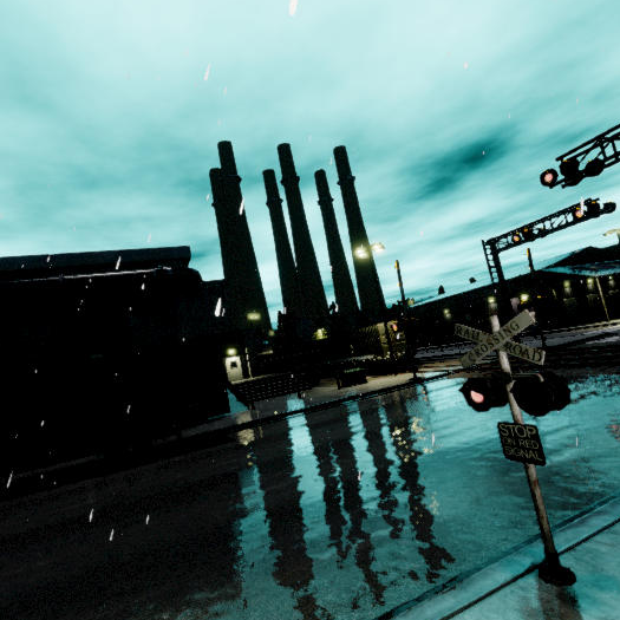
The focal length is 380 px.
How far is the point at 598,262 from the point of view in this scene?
188ft

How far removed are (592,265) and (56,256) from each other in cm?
6350

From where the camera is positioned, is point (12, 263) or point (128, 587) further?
point (12, 263)

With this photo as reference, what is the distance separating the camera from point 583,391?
45.8 ft

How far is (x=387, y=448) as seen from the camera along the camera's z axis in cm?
1099

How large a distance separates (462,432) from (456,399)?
5.53 metres

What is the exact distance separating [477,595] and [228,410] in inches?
522

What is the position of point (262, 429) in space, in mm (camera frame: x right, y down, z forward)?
(-2286, 5668, 17548)

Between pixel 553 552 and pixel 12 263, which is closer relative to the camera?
pixel 553 552

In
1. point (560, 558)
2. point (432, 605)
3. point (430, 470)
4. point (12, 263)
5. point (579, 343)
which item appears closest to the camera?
point (432, 605)

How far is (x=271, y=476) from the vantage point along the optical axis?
1014 centimetres

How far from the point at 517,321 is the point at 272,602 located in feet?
15.1

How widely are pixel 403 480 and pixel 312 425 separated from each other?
27.2 feet

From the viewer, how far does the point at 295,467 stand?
10633 mm

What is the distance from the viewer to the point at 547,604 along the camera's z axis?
3804 mm

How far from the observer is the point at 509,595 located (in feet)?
13.1

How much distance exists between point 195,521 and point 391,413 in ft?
32.5

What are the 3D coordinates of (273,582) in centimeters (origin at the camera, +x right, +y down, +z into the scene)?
(-54, 388, 525)

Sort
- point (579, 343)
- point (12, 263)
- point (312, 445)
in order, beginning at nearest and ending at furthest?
point (312, 445), point (12, 263), point (579, 343)

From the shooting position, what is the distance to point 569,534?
4.88 meters

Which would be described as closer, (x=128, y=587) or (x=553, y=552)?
(x=553, y=552)

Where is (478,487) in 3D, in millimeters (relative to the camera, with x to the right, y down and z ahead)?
(3178, 3397, 7380)

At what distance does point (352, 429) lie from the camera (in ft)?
46.8
